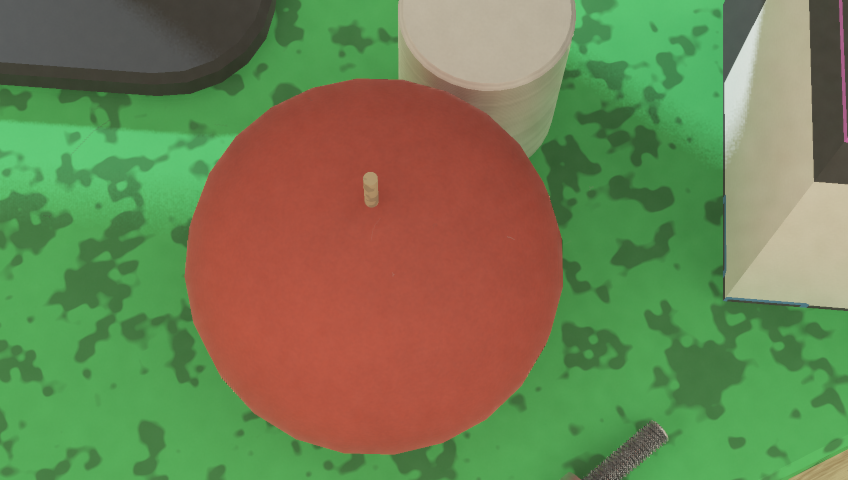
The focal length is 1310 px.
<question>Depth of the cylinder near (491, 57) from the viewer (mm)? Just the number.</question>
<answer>269</answer>
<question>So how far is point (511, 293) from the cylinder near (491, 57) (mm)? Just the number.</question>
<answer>56</answer>
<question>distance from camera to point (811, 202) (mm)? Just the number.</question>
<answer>243</answer>
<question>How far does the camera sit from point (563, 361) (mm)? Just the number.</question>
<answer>295</answer>
